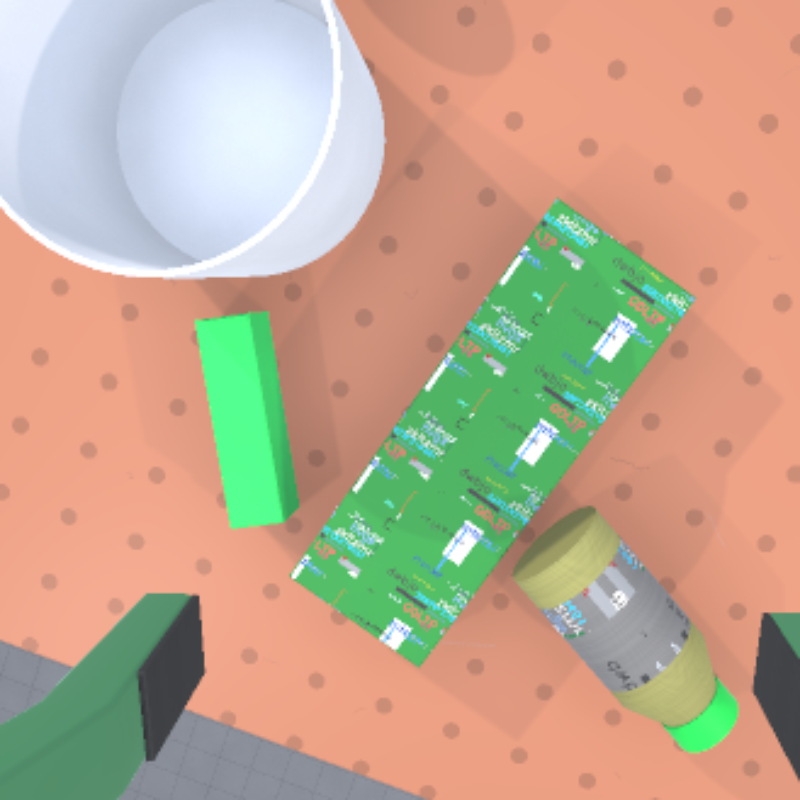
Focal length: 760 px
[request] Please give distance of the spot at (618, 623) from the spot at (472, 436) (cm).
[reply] 9.0 cm
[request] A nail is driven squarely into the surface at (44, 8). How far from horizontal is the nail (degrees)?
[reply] 1 degree
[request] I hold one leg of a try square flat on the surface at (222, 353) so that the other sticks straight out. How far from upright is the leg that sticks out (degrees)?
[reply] 0 degrees
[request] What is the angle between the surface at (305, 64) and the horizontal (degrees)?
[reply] 0 degrees
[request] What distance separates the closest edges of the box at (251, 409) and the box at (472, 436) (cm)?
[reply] 1.4 cm
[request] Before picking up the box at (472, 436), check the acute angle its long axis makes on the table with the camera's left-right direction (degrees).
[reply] 55 degrees
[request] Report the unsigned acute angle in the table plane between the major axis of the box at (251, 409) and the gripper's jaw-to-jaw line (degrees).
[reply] 81 degrees
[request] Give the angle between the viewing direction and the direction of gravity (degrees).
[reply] 11 degrees
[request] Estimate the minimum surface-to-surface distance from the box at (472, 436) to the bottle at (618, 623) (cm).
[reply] 0.9 cm
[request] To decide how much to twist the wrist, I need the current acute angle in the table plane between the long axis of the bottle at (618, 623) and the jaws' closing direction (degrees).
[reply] 48 degrees
